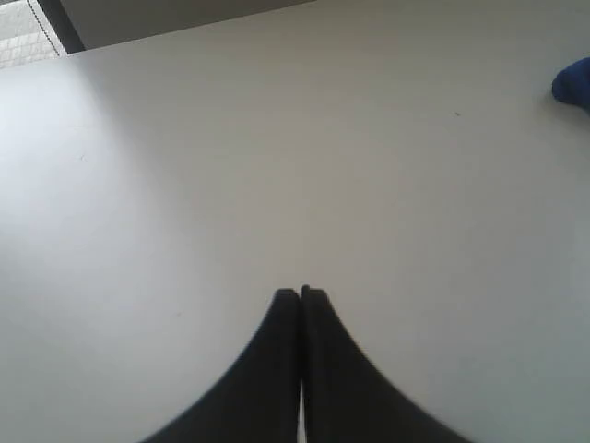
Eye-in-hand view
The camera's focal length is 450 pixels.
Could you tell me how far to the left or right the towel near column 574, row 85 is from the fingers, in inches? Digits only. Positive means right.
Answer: 8
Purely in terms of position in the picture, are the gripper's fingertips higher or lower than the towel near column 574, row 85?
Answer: lower
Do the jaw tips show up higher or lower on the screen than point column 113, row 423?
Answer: higher
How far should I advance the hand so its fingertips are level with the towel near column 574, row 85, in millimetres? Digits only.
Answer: 256
